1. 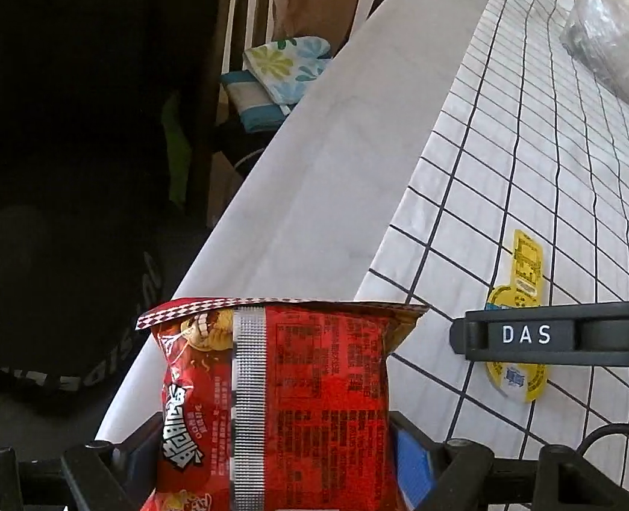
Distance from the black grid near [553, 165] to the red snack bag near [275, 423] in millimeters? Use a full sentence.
Taking depth into account, the red snack bag near [275, 423] and the black grid near [553, 165] are 367mm apart.
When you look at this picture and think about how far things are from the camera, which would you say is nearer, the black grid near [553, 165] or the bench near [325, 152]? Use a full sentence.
Of the black grid near [553, 165] and the bench near [325, 152], the one in front from the camera's view is the bench.
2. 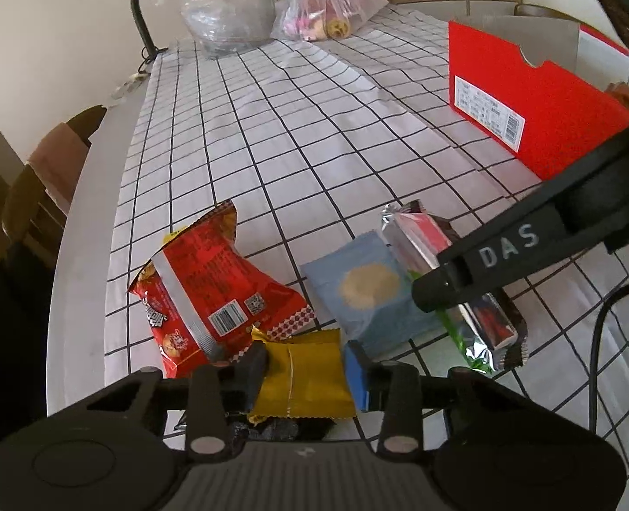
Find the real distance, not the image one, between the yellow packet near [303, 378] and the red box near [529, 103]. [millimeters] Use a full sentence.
The yellow packet near [303, 378] and the red box near [529, 103] sit about 270mm from each other.
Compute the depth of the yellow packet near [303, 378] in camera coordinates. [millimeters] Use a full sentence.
The yellow packet near [303, 378] appears at a camera distance of 138mm.
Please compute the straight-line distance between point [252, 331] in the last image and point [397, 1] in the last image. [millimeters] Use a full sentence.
Measured in 3D, the distance from point [252, 331] in the last image to point [397, 1] in the last image is 940mm.
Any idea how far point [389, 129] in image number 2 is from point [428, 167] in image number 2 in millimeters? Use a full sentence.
The direct distance between point [389, 129] in image number 2 and point [428, 167] in image number 2 works out to 72mm.
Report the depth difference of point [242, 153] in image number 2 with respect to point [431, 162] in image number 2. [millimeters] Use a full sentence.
Subtracting the depth of point [431, 162] in image number 2 from that of point [242, 153] in image number 2 gives 61mm.
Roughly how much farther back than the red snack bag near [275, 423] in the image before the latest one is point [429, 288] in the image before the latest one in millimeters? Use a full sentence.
From the camera, point [429, 288] in the image before the latest one is more distant than the red snack bag near [275, 423] in the image before the latest one by 128mm.
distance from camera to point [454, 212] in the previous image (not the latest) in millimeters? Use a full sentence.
Point [454, 212] in the previous image (not the latest) has a depth from the camera of 287mm.
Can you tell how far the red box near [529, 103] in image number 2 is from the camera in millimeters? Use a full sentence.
The camera sees the red box near [529, 103] in image number 2 at a depth of 211mm.
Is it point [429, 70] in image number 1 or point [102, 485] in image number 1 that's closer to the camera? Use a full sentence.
Of point [429, 70] in image number 1 and point [102, 485] in image number 1, nearest the camera position is point [102, 485] in image number 1.
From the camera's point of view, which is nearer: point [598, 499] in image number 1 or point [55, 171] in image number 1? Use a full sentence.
Between point [598, 499] in image number 1 and point [55, 171] in image number 1, the lens is nearest to point [598, 499] in image number 1.
